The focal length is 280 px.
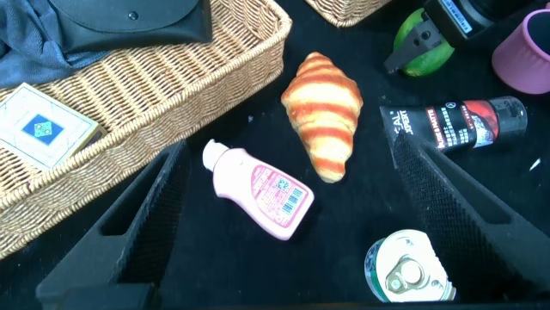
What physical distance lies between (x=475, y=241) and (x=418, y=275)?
182 millimetres

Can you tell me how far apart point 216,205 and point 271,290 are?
0.305ft

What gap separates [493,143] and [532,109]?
0.362 feet

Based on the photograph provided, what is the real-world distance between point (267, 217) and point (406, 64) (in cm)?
22.1

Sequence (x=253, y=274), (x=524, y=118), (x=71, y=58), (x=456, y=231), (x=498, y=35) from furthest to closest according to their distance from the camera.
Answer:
(x=498, y=35) > (x=71, y=58) > (x=524, y=118) > (x=253, y=274) > (x=456, y=231)

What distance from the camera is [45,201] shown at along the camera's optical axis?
227 millimetres

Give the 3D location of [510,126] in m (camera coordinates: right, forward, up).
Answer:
(0.241, 0.274, 0.028)

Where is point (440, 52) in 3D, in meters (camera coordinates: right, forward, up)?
(0.188, 0.302, 0.111)

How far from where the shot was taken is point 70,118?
0.877 ft

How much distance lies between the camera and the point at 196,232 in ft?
0.85

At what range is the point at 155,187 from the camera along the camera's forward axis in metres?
0.09

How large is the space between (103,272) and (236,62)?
0.22 metres

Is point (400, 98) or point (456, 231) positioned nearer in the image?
point (456, 231)

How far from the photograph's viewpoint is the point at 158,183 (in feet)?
0.29

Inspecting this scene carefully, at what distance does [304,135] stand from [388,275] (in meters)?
0.14

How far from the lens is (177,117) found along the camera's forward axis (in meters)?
0.26

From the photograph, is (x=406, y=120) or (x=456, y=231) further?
(x=406, y=120)

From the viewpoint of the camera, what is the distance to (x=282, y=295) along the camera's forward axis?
243mm

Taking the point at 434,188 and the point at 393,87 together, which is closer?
the point at 434,188

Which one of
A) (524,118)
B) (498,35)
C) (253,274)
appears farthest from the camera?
(498,35)

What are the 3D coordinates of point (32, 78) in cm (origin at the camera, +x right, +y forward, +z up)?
(-25.5, 29.5, 8.1)

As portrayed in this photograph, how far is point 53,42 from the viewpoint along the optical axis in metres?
0.30

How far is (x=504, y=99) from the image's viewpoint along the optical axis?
28.3cm
